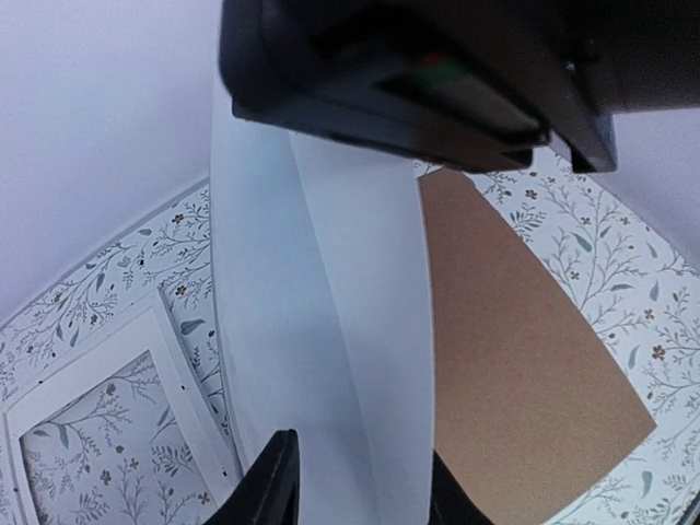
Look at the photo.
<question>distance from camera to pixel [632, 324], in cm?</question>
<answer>approx. 31.5cm</answer>
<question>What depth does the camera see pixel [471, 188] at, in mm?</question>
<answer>approx. 449mm</answer>
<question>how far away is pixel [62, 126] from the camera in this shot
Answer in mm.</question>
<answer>approx. 360mm</answer>
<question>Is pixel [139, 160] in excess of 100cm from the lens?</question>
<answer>no</answer>
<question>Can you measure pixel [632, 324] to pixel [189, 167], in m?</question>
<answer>approx. 0.613m</answer>
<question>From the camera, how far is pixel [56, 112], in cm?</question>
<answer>approx. 34.3cm</answer>
